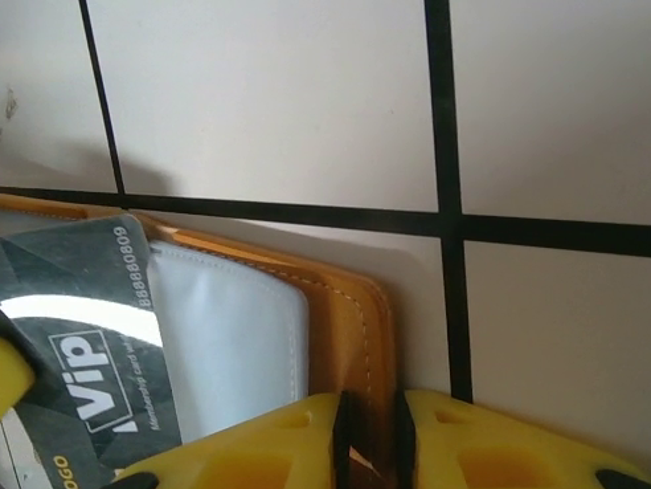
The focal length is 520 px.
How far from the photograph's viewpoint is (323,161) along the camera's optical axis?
91 millimetres

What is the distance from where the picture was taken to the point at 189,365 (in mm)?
124

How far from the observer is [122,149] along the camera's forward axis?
137 mm

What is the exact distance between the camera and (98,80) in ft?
0.45

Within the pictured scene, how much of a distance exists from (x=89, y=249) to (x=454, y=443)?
0.10 meters

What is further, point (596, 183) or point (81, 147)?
point (81, 147)

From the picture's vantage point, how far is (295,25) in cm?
8.7

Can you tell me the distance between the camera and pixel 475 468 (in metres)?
0.07

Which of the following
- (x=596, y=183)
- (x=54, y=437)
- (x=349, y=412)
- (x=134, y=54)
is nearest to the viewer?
(x=596, y=183)

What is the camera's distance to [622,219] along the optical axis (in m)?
0.06

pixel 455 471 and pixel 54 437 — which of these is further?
pixel 54 437

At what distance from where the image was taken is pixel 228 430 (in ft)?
0.26

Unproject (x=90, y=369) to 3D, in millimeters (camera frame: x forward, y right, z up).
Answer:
(136, -59, -31)

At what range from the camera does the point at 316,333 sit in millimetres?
99

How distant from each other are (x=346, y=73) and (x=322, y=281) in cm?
3.6

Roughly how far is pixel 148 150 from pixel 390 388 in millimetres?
81

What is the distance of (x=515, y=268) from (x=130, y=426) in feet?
0.37

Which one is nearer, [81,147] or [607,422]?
[607,422]

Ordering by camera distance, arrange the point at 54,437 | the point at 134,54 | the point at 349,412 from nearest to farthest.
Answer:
the point at 349,412
the point at 134,54
the point at 54,437

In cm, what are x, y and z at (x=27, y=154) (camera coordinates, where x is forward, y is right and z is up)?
(18.1, -10.0, 3.0)

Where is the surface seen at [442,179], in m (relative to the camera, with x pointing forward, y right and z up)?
(0.076, 0.017, 0.010)

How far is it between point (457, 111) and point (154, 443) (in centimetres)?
11.7
